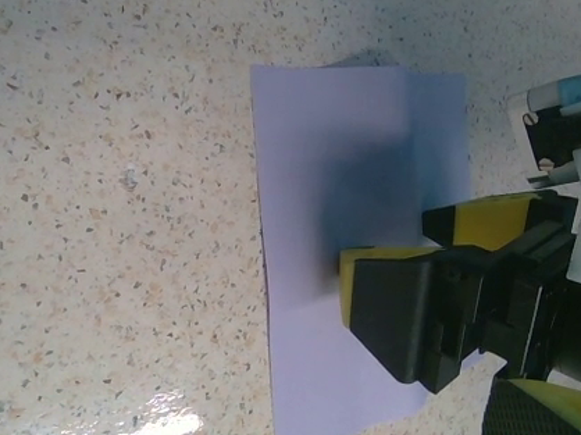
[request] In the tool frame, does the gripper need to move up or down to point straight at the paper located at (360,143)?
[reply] Shift down.
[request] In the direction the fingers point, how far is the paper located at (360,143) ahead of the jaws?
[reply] About 20.9 centimeters along the axis.
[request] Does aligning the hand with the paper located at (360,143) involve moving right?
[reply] yes
